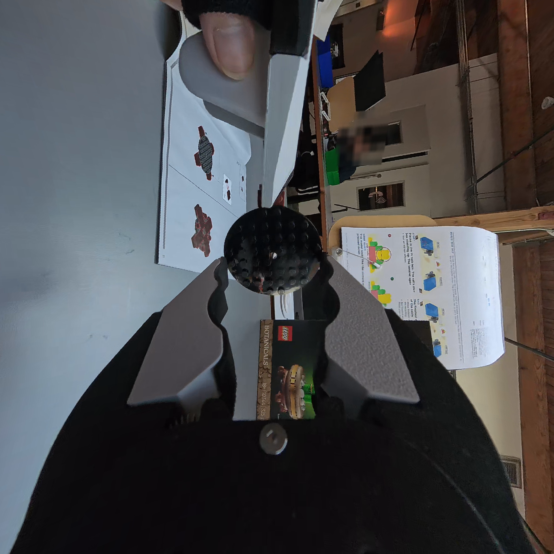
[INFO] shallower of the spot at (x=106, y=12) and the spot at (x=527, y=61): spot at (x=106, y=12)
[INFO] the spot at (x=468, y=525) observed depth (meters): 0.04
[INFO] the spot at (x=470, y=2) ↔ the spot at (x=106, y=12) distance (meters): 6.89
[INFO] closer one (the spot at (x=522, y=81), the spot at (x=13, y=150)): spot at (x=13, y=150)
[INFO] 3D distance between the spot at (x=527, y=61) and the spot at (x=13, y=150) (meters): 5.64
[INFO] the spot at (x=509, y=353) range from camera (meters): 3.37
